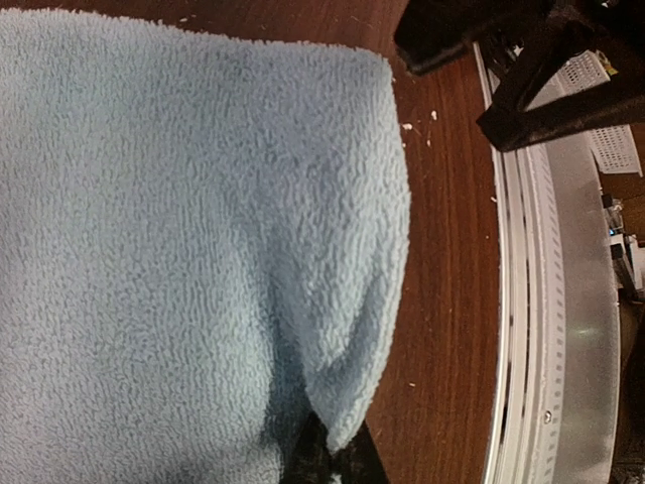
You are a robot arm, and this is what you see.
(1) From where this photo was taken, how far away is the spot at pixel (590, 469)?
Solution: Roughly 28.8 cm.
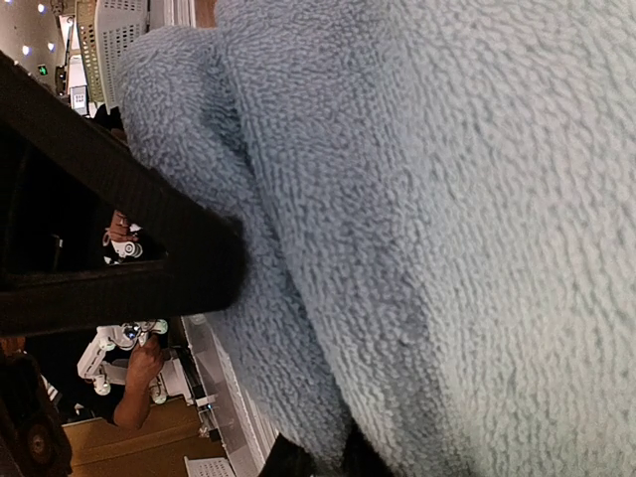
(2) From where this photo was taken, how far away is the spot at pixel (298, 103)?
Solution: Roughly 6.1 cm.
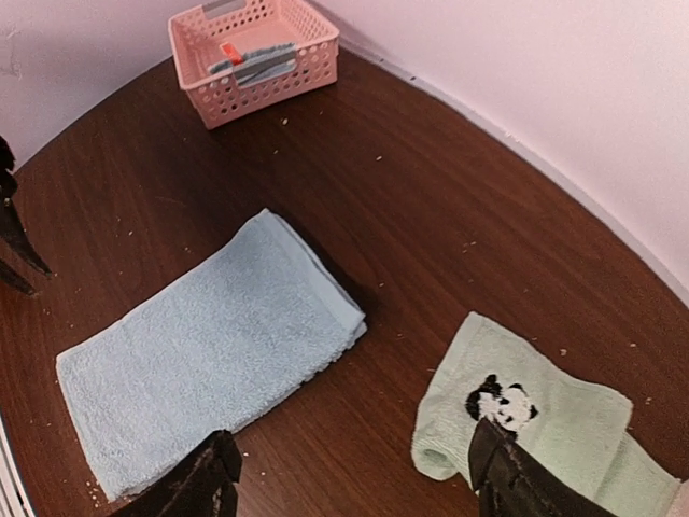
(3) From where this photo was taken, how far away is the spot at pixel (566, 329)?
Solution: Roughly 29.5 cm.
